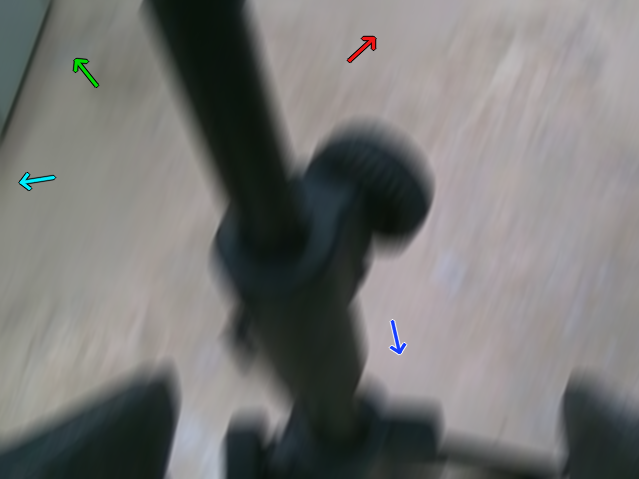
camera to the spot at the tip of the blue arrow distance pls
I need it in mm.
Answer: 277 mm.
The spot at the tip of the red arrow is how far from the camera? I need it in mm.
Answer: 396 mm.
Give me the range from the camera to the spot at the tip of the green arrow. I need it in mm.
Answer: 421 mm.
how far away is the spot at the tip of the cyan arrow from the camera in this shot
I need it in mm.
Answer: 367 mm.
